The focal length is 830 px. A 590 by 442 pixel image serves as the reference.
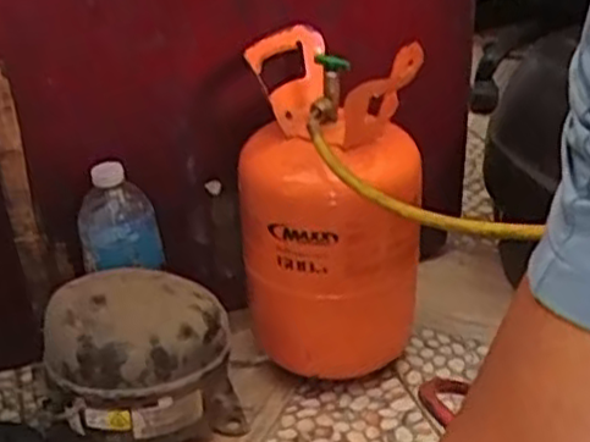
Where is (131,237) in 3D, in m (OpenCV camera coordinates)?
(-0.169, 0.017, 0.859)

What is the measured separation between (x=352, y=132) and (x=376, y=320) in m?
0.208

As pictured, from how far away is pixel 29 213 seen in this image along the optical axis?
86.6cm

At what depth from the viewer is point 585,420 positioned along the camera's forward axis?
9.77 inches

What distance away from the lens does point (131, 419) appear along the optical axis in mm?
771

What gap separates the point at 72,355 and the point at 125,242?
152mm

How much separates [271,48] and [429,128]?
19.3cm

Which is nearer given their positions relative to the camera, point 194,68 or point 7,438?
point 7,438

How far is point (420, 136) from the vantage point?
87.4 cm

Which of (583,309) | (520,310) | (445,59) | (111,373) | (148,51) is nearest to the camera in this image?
(583,309)

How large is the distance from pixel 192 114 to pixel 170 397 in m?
0.313

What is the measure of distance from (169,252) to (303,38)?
271 millimetres

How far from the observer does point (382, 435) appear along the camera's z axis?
33.28 inches

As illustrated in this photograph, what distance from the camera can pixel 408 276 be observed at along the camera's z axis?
86.4 centimetres

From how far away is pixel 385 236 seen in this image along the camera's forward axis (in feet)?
2.632

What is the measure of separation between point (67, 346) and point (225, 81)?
0.340 metres

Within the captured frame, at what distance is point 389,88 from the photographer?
77.7 centimetres

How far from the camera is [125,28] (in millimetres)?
715

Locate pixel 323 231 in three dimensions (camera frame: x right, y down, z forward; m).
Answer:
(0.027, 0.010, 0.788)

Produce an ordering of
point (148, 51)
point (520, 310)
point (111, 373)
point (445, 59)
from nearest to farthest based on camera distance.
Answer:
1. point (520, 310)
2. point (111, 373)
3. point (148, 51)
4. point (445, 59)

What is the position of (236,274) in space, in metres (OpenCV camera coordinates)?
(-0.071, 0.064, 1.007)

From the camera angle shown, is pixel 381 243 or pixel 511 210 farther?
pixel 511 210

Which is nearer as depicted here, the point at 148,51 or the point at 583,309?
the point at 583,309
